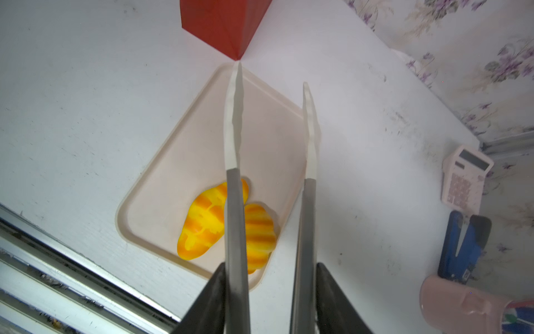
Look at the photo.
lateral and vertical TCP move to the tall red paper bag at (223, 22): 7.4 centimeters to the left / 14.4 centimeters up
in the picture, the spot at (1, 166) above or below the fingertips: above
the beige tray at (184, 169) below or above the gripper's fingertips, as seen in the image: above
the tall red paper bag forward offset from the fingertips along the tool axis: 29.3 centimeters
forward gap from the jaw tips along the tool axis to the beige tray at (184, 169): 19.4 centimeters
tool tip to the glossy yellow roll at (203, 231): 17.8 centimeters
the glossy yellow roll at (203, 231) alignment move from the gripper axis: 8.8 centimeters to the left / 9.5 centimeters down
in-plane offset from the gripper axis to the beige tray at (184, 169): 13.2 centimeters to the left / 4.7 centimeters down
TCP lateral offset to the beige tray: 13.2 centimeters to the left
